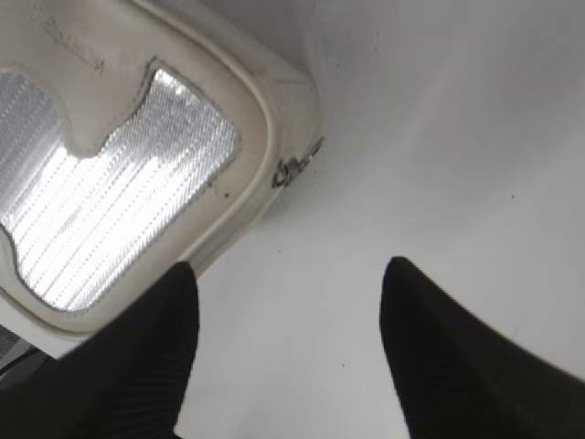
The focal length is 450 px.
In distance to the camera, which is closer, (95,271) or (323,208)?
(95,271)

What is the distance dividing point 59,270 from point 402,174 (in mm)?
194

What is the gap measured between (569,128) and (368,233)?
0.129m

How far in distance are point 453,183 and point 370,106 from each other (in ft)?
0.227

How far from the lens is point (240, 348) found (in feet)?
1.083

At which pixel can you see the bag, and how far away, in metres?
(111, 183), 0.175 metres

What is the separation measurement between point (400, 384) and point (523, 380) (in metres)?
0.043

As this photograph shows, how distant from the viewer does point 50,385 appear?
0.068 meters

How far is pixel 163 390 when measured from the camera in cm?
9.3

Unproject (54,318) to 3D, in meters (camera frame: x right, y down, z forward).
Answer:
(-0.100, 0.048, 0.188)

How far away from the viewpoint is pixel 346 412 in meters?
0.323

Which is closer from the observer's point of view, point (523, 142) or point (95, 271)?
point (95, 271)

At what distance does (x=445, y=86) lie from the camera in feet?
0.867

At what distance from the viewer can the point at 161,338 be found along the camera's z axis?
91 millimetres

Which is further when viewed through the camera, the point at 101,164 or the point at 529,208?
the point at 529,208

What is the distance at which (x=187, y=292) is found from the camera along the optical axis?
108mm

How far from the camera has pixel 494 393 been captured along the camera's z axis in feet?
0.209

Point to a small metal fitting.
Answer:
(294, 166)

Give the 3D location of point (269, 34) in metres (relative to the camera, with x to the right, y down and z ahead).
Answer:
(-0.016, -0.105, 0.279)
